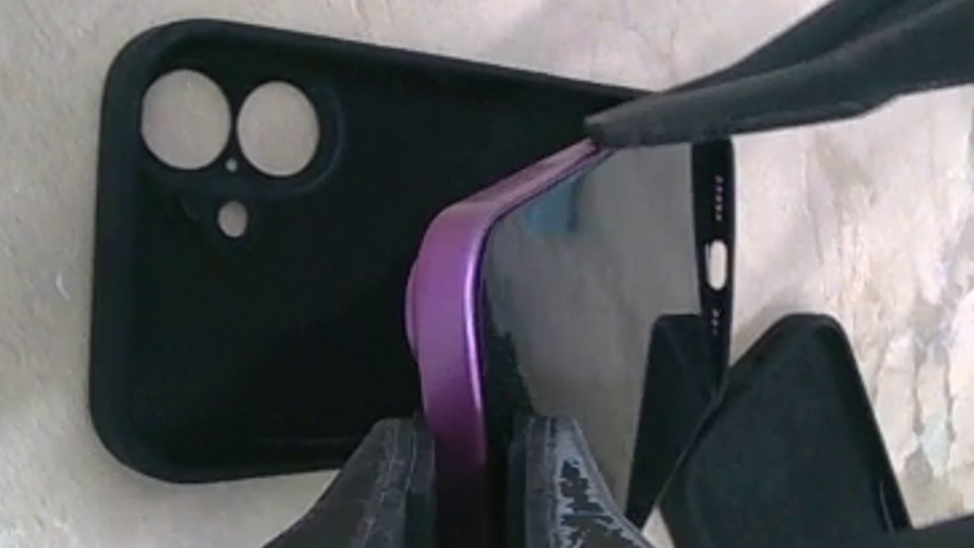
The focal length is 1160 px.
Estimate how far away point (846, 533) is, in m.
0.325
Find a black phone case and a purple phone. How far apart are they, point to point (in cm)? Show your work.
Black phone case: at (253, 363), depth ≈ 20.1 cm
Purple phone: at (578, 261), depth ≈ 17.7 cm
Offset across the image ≈ 5.9 cm
Depth offset = 20.1 − 17.7 = 2.4 cm
Distance = √(offset across the image² + depth offset²) = √(5.9² + 2.4²) = 6.4 cm
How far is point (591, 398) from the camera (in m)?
0.179
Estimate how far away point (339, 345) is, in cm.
21.3
